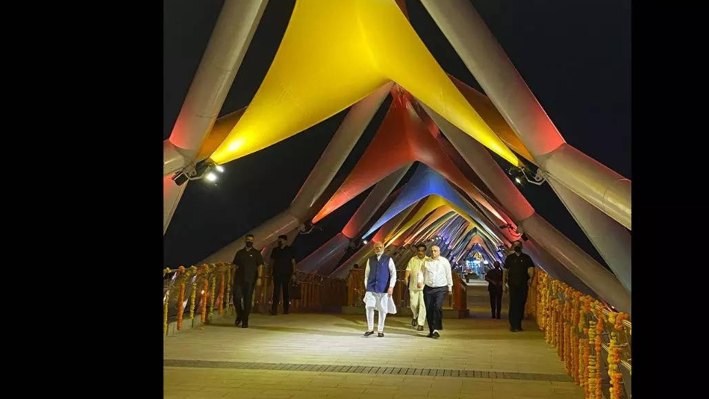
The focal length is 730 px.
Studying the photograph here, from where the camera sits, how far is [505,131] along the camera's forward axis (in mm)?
9932

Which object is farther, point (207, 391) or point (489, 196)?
point (489, 196)

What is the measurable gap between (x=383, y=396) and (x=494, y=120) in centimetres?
539

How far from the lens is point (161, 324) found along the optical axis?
7.06ft

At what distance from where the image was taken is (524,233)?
15720 mm

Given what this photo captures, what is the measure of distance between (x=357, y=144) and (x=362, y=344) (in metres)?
10.3

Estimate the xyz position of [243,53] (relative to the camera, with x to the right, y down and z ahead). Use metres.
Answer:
(-1.40, -1.85, 9.35)

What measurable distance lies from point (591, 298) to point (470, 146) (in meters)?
8.61

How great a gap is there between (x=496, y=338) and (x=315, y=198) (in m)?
7.55

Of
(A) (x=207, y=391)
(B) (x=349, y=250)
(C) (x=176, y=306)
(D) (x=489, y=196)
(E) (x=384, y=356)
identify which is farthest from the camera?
(B) (x=349, y=250)

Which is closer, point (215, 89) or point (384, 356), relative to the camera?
point (384, 356)

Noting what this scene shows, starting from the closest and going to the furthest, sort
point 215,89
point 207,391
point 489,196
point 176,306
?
point 207,391 → point 215,89 → point 176,306 → point 489,196

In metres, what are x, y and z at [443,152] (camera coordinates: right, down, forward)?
(2.32, -1.23, 19.17)

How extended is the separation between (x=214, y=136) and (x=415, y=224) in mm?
28930

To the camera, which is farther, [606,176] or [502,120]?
[502,120]

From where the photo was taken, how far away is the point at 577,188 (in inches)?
341

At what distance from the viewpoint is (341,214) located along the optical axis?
845 inches

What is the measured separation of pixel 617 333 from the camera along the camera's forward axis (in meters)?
4.49

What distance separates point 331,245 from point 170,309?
11.2 m

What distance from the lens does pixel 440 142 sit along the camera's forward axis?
62.2 ft

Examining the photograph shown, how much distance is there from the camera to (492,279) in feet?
44.7

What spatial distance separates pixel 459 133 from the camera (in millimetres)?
14522

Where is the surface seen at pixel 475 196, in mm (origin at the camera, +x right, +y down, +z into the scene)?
(3357, -86, 20273)
